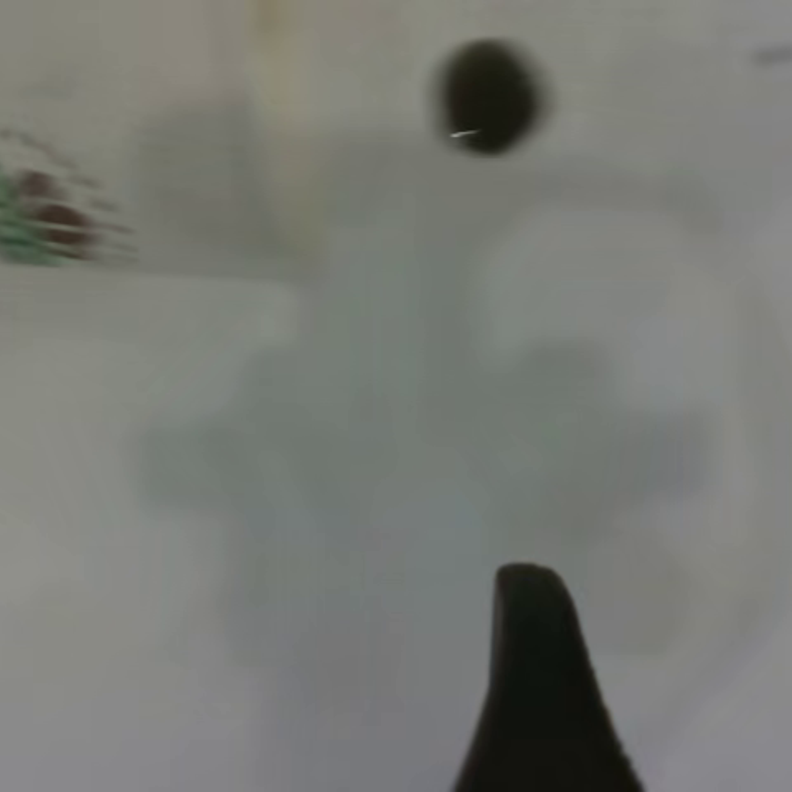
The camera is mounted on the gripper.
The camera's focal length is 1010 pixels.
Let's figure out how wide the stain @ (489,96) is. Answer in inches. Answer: around 1.2 inches
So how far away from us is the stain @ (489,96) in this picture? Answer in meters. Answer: around 0.284 meters
